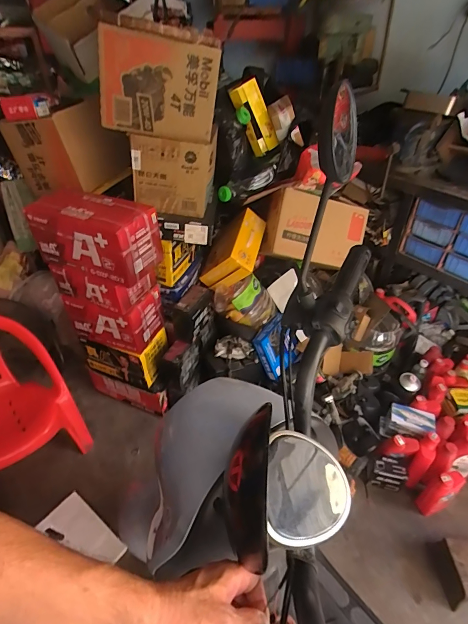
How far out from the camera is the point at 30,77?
1502mm

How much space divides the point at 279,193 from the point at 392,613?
161.0 cm

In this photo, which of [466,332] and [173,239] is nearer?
[173,239]

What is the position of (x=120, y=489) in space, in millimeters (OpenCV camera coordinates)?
(-479, 747, 1498)

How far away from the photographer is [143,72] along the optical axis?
1.135 meters

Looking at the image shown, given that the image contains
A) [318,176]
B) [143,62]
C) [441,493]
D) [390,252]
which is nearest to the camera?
[143,62]

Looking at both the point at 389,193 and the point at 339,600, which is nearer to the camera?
the point at 339,600

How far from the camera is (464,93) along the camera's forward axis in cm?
191.0

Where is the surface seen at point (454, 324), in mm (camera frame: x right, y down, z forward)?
(1307, 72, 2111)

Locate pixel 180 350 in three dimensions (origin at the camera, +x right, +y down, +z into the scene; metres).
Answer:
(-0.233, 0.166, 1.552)

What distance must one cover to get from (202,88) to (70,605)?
132.5 centimetres

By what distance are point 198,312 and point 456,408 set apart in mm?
1202

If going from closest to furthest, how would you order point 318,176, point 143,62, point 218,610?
point 218,610 → point 143,62 → point 318,176

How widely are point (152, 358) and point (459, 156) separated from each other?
185.2 cm

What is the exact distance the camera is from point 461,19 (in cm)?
203.8

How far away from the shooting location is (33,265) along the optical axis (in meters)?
1.948

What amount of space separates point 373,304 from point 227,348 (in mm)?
737

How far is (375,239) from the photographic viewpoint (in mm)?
2096

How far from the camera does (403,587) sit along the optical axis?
46.98 inches

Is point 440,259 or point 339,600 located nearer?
point 339,600

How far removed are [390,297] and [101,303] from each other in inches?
60.95

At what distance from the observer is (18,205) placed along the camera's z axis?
1736 mm

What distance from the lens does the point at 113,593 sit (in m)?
0.321
